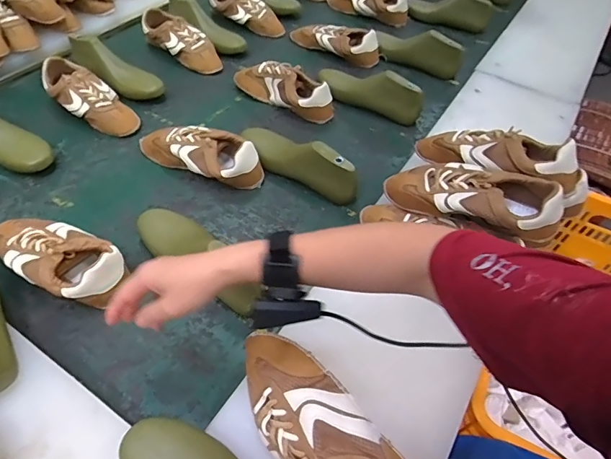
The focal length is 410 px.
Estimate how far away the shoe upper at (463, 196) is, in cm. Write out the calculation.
Edges: (387, 178), (560, 226)
Real size ≈ 26.5 cm
Size in the image = √((560 − 387)² + (226 − 178)²) = 180 px
Depth = focal length × real size / size in the image = 410 × 26.5 / 180 = 60.4 cm
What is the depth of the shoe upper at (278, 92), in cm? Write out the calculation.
Edges: (234, 74), (334, 115)
Real size ≈ 24.1 cm
Size in the image = √((334 − 234)² + (115 − 74)²) = 108 px
Depth = focal length × real size / size in the image = 410 × 24.1 / 108 = 91.5 cm
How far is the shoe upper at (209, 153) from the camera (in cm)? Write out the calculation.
Edges: (139, 140), (264, 177)
Real size ≈ 24.6 cm
Size in the image = √((264 − 139)² + (177 − 140)²) = 130 px
Depth = focal length × real size / size in the image = 410 × 24.6 / 130 = 77.6 cm
